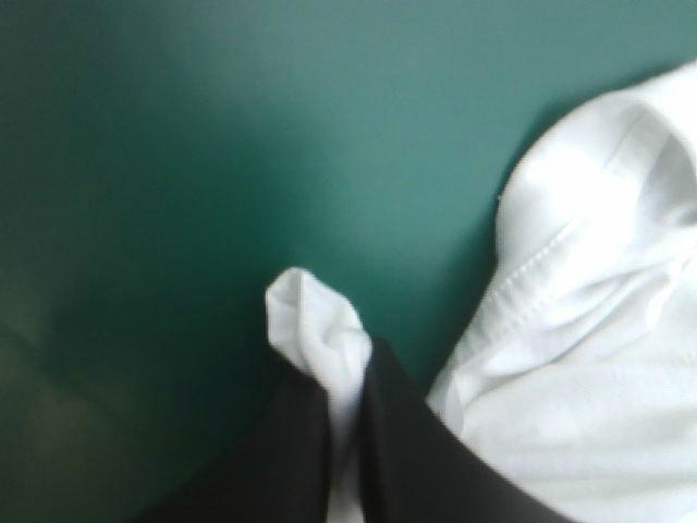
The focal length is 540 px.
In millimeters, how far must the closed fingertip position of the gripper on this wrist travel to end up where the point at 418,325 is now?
23

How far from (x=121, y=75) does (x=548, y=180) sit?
94mm

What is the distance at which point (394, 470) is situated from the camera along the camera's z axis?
0.228 feet

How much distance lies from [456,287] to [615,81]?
2.47 inches

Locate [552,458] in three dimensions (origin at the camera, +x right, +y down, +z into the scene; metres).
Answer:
(0.051, 0.055, 0.134)

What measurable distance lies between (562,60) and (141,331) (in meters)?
0.116

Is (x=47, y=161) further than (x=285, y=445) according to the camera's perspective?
Yes

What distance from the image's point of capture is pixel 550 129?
12.3 centimetres

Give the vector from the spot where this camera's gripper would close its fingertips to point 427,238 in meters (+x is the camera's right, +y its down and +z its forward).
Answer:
(0.019, -0.031, 0.010)

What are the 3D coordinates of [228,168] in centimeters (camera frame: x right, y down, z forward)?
(-2.5, -1.5, 11.8)

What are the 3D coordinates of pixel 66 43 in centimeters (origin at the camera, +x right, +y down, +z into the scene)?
(-5.6, -3.9, 10.9)

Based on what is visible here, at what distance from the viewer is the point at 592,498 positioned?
13.8 centimetres

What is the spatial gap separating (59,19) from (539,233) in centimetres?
11.0

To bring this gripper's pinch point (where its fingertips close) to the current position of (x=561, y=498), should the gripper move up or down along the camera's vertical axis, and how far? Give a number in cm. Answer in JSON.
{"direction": "down", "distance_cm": 3.5}

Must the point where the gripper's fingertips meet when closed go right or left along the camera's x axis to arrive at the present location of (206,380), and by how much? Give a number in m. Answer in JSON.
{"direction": "left", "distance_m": 0.034}

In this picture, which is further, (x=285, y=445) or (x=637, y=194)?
(x=637, y=194)

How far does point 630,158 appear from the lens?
12.4 cm

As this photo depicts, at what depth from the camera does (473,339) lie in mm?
126

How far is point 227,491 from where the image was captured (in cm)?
6.4

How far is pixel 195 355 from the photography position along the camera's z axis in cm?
12.4

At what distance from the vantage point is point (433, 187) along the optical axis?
128 millimetres

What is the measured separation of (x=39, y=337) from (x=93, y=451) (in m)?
0.029

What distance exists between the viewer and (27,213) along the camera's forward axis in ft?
0.373

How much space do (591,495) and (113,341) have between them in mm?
123
